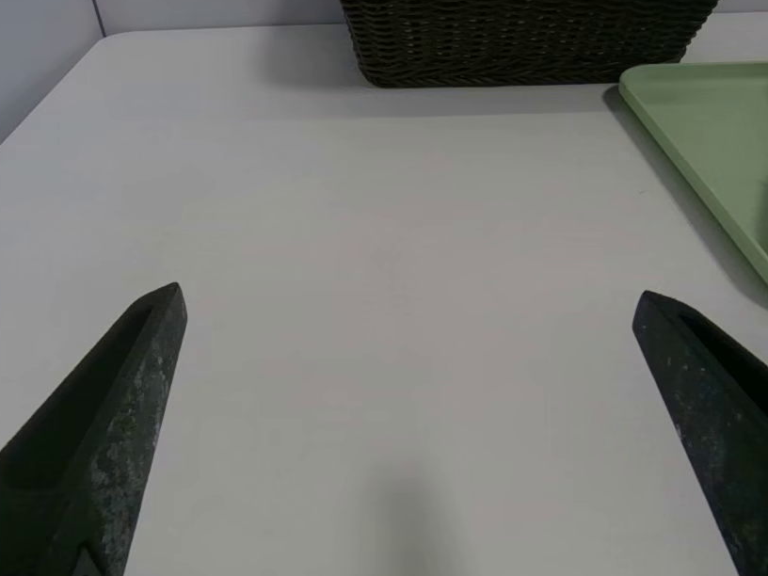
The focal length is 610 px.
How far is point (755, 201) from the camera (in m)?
0.32
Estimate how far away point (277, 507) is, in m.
0.20
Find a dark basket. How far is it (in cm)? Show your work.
Position in the image: (443, 32)
Edge pixels: (351, 33), (695, 33)
Span in the image = 695 - 351 = 344 px
True span ≈ 23.8 cm
Distance = focal length × true span / span in the image = 610 × 23.8 / 344 = 42.2 cm
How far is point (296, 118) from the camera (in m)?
0.42
